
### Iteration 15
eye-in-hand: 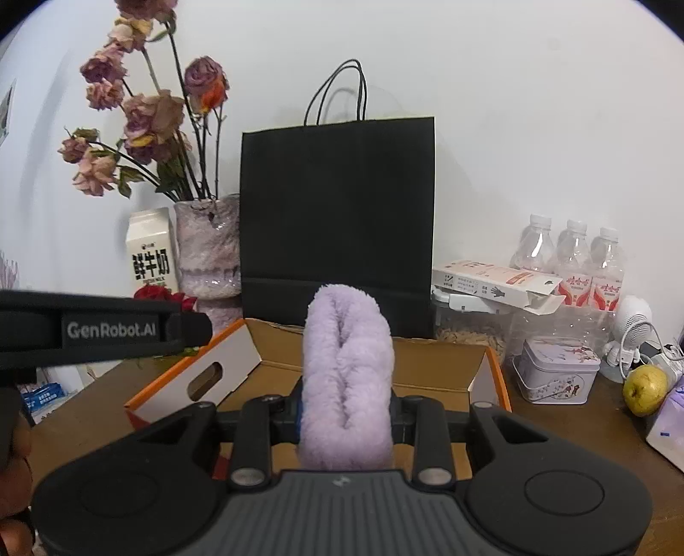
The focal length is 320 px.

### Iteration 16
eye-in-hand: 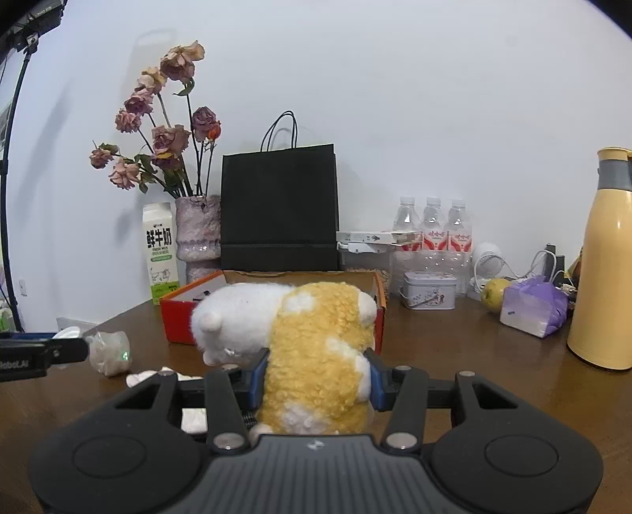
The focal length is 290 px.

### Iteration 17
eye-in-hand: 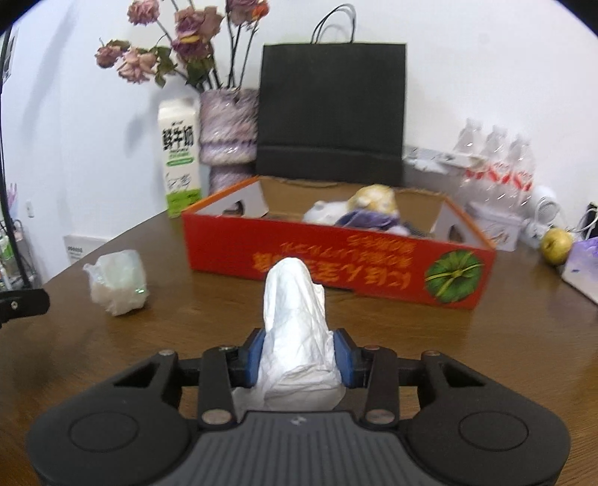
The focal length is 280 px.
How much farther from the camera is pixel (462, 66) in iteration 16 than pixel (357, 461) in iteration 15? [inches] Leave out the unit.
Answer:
17.3
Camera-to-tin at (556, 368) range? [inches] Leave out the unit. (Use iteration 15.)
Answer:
12.4
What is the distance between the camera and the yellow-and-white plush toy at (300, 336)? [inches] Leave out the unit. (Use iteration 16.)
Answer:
5.1
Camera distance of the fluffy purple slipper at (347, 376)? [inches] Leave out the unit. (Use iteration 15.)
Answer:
4.2
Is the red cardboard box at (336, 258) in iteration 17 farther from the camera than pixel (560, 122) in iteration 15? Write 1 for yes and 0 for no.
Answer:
0
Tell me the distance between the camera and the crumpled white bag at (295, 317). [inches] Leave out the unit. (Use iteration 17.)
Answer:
5.2
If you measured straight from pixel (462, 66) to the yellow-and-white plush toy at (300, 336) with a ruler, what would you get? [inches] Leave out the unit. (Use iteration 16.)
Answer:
31.3
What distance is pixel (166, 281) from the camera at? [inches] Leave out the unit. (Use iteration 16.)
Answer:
23.8
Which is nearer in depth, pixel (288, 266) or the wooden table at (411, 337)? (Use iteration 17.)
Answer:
pixel (288, 266)
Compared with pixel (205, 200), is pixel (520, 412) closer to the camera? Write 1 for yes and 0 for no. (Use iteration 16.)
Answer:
1
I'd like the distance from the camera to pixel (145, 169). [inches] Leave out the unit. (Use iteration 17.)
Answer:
25.2
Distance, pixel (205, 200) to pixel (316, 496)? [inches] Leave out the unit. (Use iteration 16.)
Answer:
24.9
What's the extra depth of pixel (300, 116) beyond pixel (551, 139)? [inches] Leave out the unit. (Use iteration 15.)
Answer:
3.5
